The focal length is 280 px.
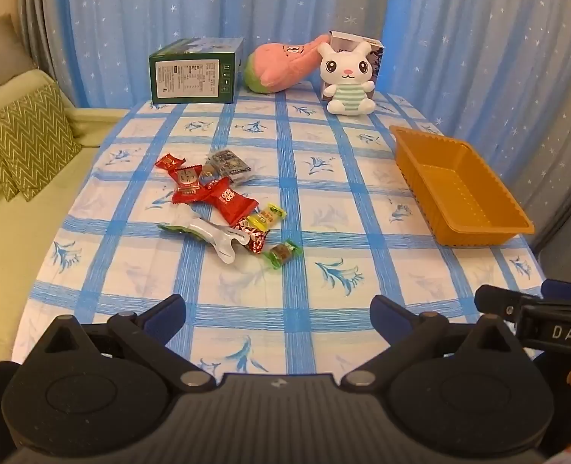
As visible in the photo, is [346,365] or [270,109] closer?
[346,365]

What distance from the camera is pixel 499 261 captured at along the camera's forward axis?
37.5cm

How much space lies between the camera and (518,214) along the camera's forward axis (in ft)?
1.23

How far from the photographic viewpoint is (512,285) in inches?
13.56

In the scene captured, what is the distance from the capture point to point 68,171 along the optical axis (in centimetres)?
91.0

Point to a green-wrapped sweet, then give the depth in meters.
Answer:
(283, 254), 0.328 meters

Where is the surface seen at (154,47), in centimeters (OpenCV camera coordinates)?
(-51.0, -72.8, 85.0)

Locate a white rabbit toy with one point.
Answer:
[348,78]

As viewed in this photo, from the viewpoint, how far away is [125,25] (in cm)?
77.8

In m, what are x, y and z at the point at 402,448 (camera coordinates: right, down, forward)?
(0.022, 0.041, 0.038)

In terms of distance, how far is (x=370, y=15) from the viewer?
64.9 centimetres

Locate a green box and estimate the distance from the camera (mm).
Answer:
(193, 76), 557 mm

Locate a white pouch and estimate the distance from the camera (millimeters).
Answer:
(209, 233), 323 millimeters

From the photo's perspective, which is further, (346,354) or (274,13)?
(274,13)

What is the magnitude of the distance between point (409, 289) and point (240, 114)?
1.608 ft

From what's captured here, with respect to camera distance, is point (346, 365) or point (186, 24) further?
point (186, 24)

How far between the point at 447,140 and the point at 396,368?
23.36 inches

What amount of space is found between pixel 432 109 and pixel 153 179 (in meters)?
0.93

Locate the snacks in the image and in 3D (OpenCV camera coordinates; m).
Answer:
(226,205), at (-0.077, -0.034, 0.362)

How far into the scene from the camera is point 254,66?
0.62m

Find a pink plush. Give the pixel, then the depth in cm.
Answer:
(282, 65), 61.2 cm

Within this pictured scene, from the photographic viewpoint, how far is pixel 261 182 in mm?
433

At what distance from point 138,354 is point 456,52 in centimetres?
107.1
